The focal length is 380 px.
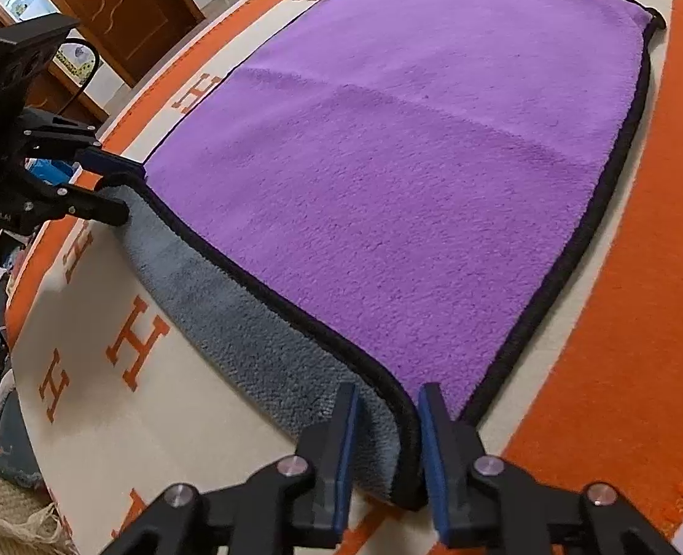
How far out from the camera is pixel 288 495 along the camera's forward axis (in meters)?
0.070

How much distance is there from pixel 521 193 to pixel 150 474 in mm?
225

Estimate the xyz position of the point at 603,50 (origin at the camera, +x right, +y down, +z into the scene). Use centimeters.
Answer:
(15.0, -14.1, 15.3)

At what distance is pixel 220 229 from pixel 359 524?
15.8cm

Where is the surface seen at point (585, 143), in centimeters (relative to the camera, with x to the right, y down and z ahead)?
(10.9, -6.4, 13.8)

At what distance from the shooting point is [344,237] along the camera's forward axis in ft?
0.538

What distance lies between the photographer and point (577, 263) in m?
0.124

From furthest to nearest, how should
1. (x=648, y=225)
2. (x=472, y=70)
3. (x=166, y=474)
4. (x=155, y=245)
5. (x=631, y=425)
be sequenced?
(x=155, y=245) > (x=472, y=70) > (x=166, y=474) > (x=648, y=225) > (x=631, y=425)

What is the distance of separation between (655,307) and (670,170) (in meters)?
0.075

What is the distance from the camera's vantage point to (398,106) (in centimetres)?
18.6

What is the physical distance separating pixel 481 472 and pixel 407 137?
154 mm

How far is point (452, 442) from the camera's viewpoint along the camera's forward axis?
84mm

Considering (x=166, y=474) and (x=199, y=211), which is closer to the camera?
(x=166, y=474)

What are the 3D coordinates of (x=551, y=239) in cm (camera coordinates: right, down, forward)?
(8.1, -1.6, 12.9)

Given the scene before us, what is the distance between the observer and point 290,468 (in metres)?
0.076

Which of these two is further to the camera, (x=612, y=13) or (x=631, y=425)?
(x=612, y=13)

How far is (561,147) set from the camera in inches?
5.59

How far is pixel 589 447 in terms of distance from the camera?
0.323 ft

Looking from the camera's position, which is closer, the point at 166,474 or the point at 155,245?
the point at 166,474

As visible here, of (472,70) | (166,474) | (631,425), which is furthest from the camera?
(472,70)

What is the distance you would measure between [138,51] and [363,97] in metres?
3.364

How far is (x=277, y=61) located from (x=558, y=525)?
0.312 m

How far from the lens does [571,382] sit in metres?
0.110
